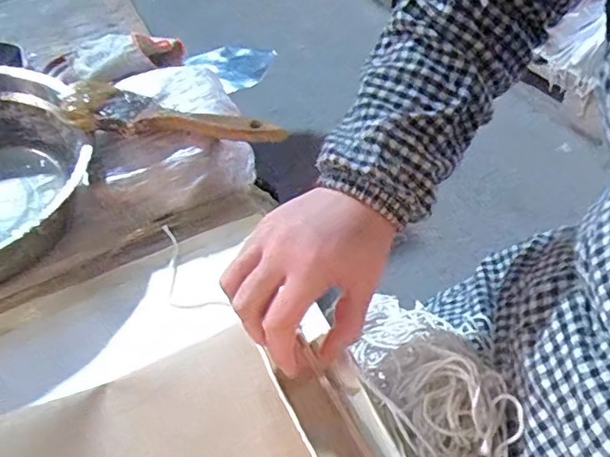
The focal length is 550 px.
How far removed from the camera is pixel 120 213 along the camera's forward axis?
17.69 inches

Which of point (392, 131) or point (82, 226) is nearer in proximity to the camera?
point (392, 131)

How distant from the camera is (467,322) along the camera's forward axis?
0.439 m

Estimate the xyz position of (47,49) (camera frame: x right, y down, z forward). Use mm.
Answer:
(-353, -245, 749)

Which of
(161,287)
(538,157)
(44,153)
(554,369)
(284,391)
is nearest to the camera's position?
(554,369)

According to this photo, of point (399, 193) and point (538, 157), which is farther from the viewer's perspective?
point (538, 157)

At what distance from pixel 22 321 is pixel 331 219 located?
0.885 feet

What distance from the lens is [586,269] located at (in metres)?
0.290

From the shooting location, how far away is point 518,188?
1516 millimetres

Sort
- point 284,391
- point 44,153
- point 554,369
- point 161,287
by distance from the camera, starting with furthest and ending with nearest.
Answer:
point 44,153
point 161,287
point 284,391
point 554,369

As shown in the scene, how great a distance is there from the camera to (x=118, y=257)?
45.1 centimetres

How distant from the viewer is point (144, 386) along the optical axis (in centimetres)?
36.9

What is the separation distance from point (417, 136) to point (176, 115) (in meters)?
0.217

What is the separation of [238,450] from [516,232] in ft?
3.980

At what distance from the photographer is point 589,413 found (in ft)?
0.910

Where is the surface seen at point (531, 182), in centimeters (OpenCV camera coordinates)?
(63.9, -13.1, 153.2)

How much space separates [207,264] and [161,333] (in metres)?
0.067

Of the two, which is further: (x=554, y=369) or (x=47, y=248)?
(x=47, y=248)

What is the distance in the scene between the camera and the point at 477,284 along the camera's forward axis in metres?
0.471

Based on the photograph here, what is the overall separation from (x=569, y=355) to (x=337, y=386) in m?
0.138

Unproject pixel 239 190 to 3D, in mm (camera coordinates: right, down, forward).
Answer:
(-58, -34, 488)

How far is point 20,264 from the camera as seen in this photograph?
0.450m

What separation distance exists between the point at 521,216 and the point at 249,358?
126.2 cm
